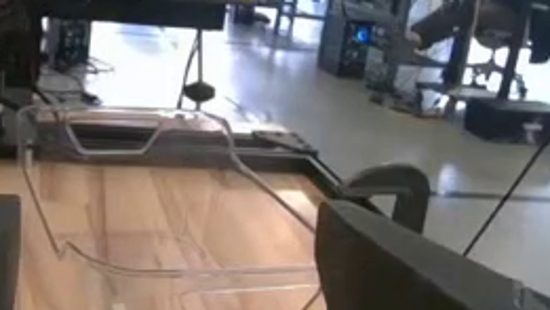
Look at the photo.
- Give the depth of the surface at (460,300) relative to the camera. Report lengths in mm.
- Approximately 77 millimetres.
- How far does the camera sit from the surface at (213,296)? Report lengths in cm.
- Approximately 50.2 centimetres.
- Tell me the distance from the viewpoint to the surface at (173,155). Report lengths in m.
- Approximately 0.743 metres.
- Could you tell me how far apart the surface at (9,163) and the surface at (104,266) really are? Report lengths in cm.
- Approximately 21.9 centimetres.
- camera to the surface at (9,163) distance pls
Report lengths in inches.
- Approximately 25.9 inches.
